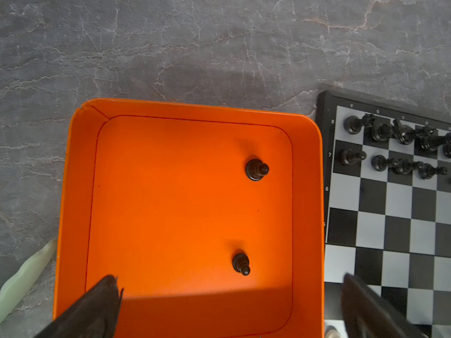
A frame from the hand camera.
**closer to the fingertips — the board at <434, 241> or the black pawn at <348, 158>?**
black pawn

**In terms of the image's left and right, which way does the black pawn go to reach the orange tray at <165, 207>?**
left

